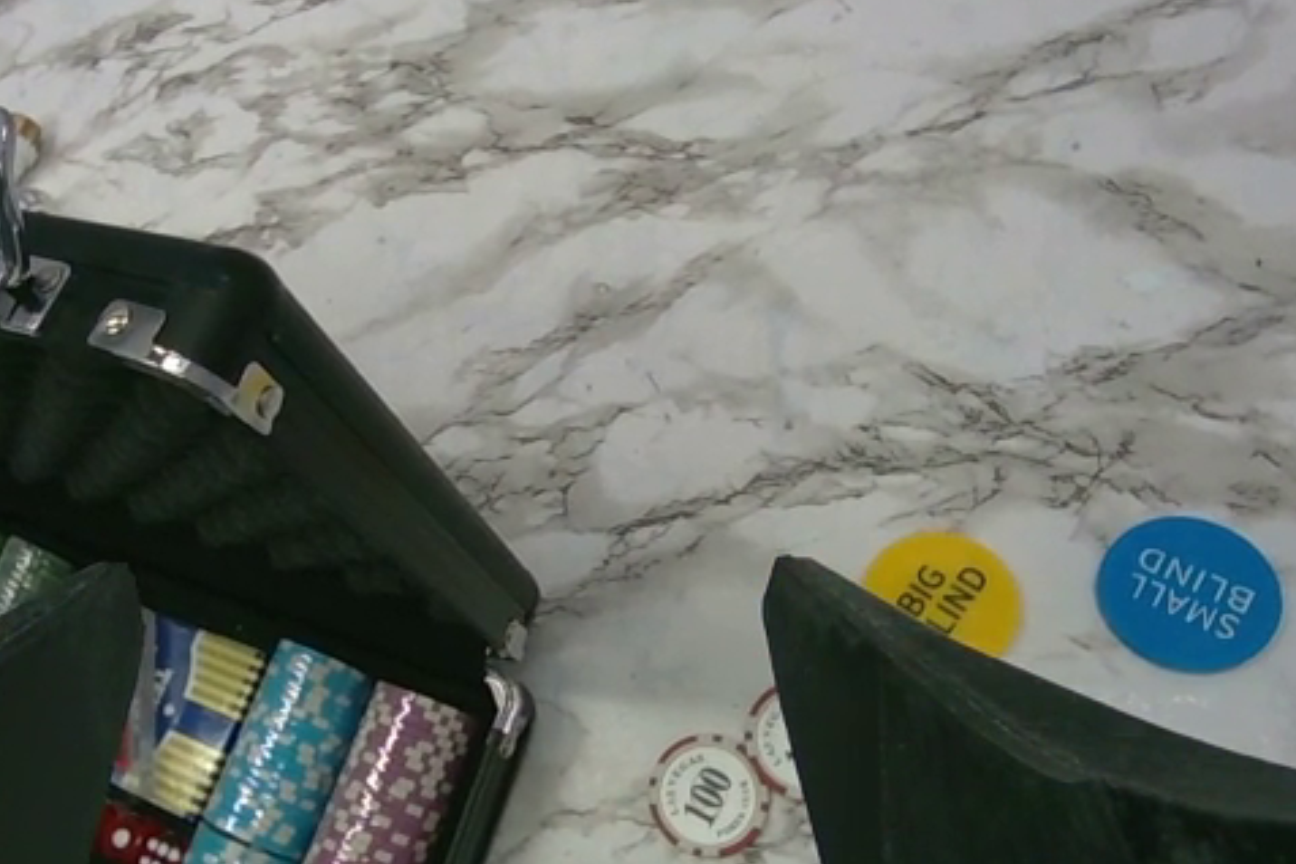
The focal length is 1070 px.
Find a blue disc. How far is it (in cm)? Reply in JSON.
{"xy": [1188, 596], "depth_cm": 33.3}
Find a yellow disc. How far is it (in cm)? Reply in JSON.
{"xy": [941, 577], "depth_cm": 36.1}
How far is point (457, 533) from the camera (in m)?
0.294
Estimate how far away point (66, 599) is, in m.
0.125
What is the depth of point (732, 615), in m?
0.381
